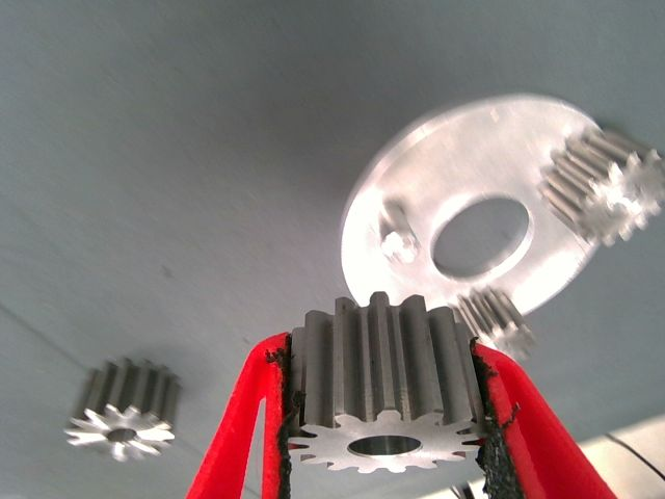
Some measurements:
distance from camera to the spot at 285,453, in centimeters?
roughly 7.0 cm
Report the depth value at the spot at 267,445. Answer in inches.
roughly 2.8 in
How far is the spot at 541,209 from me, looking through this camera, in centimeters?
roughly 19.9 cm
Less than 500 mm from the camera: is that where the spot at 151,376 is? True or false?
true
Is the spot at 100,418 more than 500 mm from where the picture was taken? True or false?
false
